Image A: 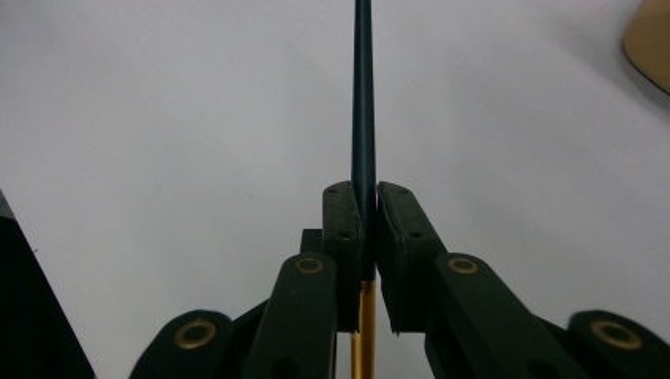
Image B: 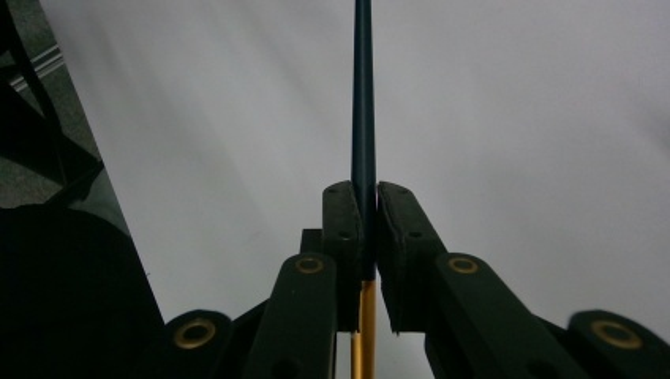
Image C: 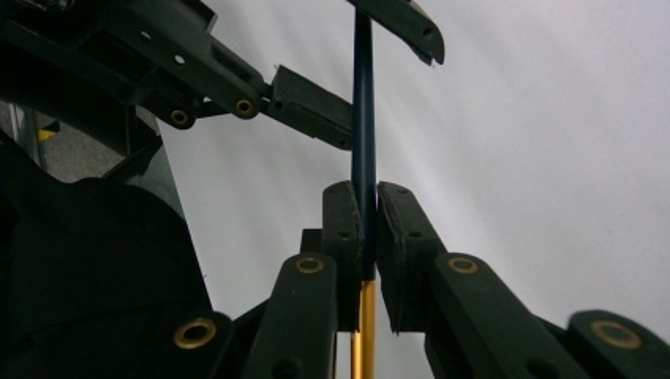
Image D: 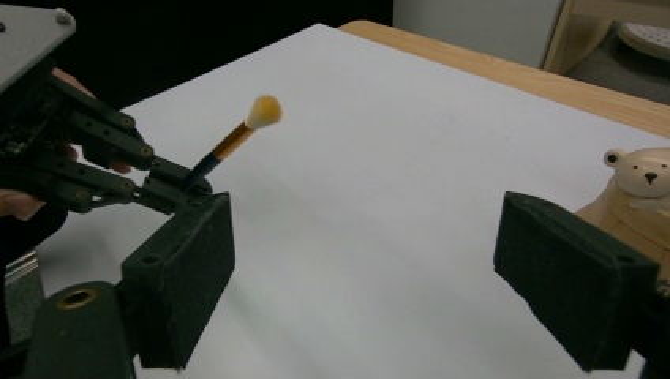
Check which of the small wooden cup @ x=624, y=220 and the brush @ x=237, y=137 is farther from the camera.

The small wooden cup.

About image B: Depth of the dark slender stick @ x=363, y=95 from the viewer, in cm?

Roughly 9.4 cm from the viewpoint.

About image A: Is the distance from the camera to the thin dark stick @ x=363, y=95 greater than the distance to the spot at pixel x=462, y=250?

no

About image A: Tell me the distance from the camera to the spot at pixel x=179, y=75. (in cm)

I'd say 20.4 cm.

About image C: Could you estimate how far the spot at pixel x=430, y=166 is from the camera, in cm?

Roughly 17.8 cm.

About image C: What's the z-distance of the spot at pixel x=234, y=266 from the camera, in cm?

19.1 cm.

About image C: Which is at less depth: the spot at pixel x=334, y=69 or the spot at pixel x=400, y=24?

The spot at pixel x=400, y=24 is closer to the camera.

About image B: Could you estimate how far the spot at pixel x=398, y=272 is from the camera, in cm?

7.4 cm from the camera.

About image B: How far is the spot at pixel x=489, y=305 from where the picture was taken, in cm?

The spot at pixel x=489, y=305 sits about 5.8 cm away.

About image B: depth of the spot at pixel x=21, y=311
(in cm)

Maybe 20.9 cm.

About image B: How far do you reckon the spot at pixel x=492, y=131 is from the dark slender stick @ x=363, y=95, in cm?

It comes to 13.7 cm.

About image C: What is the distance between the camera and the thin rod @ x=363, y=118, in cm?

Depth: 9.3 cm.

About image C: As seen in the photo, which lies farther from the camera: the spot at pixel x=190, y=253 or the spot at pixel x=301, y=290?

It would be the spot at pixel x=190, y=253.

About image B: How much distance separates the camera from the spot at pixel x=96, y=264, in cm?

The depth is 25.9 cm.

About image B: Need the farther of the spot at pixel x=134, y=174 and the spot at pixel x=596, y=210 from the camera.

The spot at pixel x=134, y=174 lies farther out.

